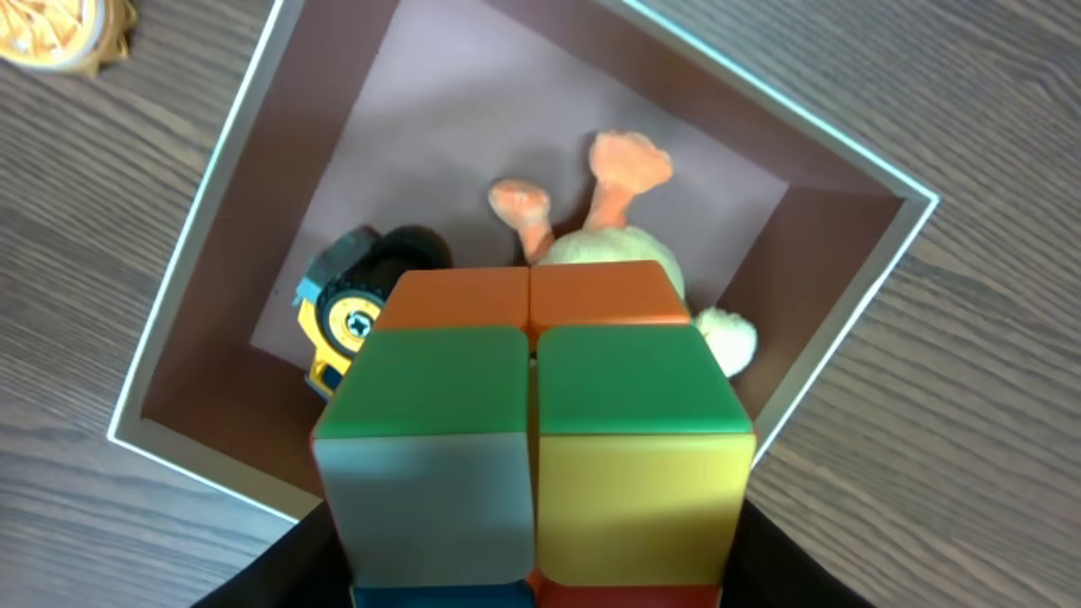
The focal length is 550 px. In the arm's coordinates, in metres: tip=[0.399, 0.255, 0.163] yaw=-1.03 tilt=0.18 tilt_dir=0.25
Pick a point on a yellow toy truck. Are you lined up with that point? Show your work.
Yellow toy truck: pixel (347, 304)
Going straight down, the gripper lands at: (534, 503)
Offset right in the picture ≈ -0.060 m
Offset up in the picture ≈ 0.008 m
Picture right, in the arm's axes = (cos(yaw), sin(yaw)) = (cos(-1.03), sin(-1.03)) = (0.515, -0.857)
Picture up, in the arm's axes = (-sin(yaw), cos(yaw)) = (0.857, 0.515)
Move = offset right * picture right + offset up * picture up = -0.060 * (0.515, -0.857) + 0.008 * (0.857, 0.515) = (-0.024, 0.056) m
Target = tip + move = (0.399, 0.255) + (-0.024, 0.056) = (0.375, 0.311) m
Length of the move = sqrt((-0.024)^2 + 0.056^2) = 0.061 m
Lined up (within 0.02 m)? 0.061 >= 0.02, so no
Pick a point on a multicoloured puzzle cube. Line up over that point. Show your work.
Multicoloured puzzle cube: pixel (532, 424)
Going straight down, the gripper lands at: (534, 503)
Offset right in the picture ≈ -0.001 m
Offset up in the picture ≈ 0.026 m
Picture right, in the arm's axes = (cos(yaw), sin(yaw)) = (cos(-1.03), sin(-1.03)) = (0.515, -0.857)
Picture up, in the arm's axes = (-sin(yaw), cos(yaw)) = (0.857, 0.515)
Move = offset right * picture right + offset up * picture up = -0.001 * (0.515, -0.857) + 0.026 * (0.857, 0.515) = (0.022, 0.014) m
Target = tip + move = (0.399, 0.255) + (0.022, 0.014) = (0.421, 0.269) m
Length of the move = sqrt(0.022^2 + 0.014^2) = 0.026 m
Lined up to begin with (within 0.02 m)? 0.026 >= 0.02, so no
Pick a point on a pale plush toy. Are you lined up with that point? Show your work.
Pale plush toy: pixel (608, 188)
Going straight down, the gripper lands at: (534, 503)
Offset right in the picture ≈ 0.036 m
Offset up in the picture ≈ 0.047 m
Picture right, in the arm's axes = (cos(yaw), sin(yaw)) = (cos(-1.03), sin(-1.03)) = (0.515, -0.857)
Picture up, in the arm's axes = (-sin(yaw), cos(yaw)) = (0.857, 0.515)
Move = offset right * picture right + offset up * picture up = 0.036 * (0.515, -0.857) + 0.047 * (0.857, 0.515) = (0.059, -0.007) m
Target = tip + move = (0.399, 0.255) + (0.059, -0.007) = (0.458, 0.248) m
Length of the move = sqrt(0.059^2 + (-0.007)^2) = 0.059 m
Lined up (within 0.02 m)? 0.059 >= 0.02, so no
